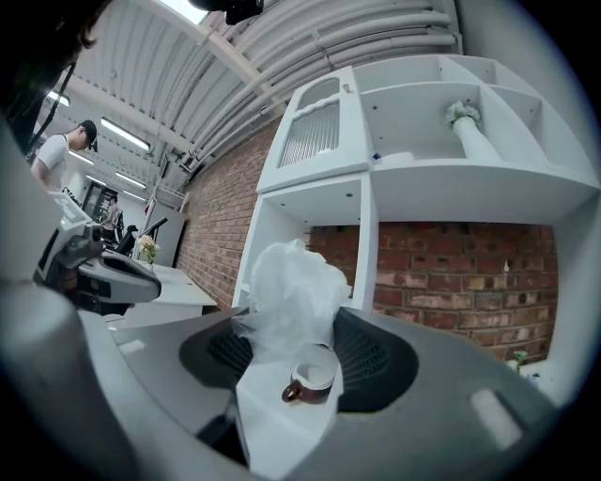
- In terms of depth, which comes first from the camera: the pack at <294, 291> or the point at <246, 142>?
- The pack at <294, 291>
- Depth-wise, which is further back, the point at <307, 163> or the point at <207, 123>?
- The point at <207, 123>
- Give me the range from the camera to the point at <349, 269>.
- 49.2cm
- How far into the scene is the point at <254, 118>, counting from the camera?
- 121.8cm
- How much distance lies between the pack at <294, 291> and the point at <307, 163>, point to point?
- 29.6cm
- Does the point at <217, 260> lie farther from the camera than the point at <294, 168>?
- Yes
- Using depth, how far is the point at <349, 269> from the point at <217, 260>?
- 96.8cm
